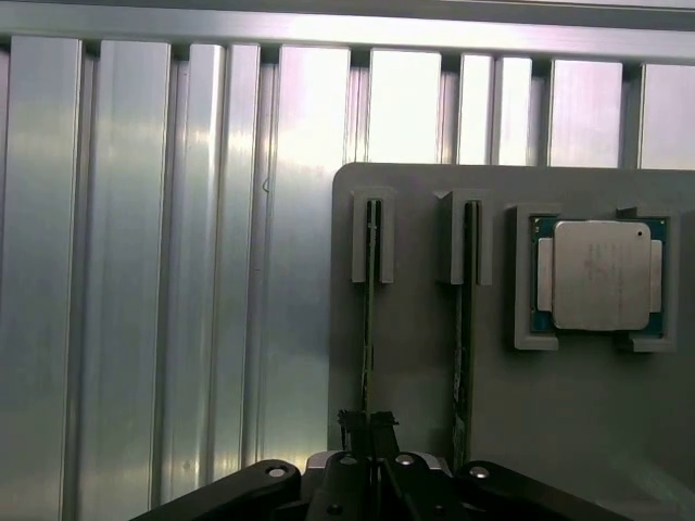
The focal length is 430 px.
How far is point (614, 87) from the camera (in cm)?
18.6
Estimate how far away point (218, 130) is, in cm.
18.8
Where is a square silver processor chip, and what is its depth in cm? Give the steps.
Pixel: (602, 257)
Opposite edges: (601, 221), (601, 330)
Size in pixels = 330 − 221 = 109 px
Physical size ≈ 4.2 cm
Depth = focal length × physical size ÷ size in pixels = 430 × 4.2 ÷ 109 = 16.6 cm
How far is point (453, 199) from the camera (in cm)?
15.8
